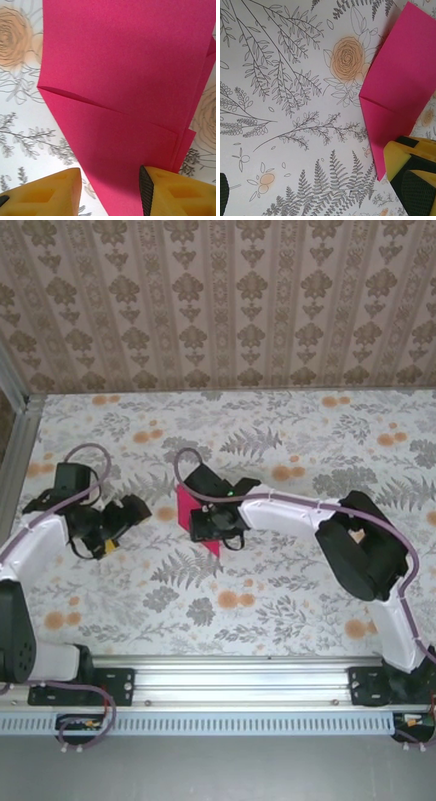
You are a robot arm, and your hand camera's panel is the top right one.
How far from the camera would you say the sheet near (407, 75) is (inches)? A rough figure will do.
9 in
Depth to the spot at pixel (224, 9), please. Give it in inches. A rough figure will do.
4 in
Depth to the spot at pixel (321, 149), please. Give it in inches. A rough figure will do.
8 in
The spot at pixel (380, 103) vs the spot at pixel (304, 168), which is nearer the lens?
the spot at pixel (304, 168)
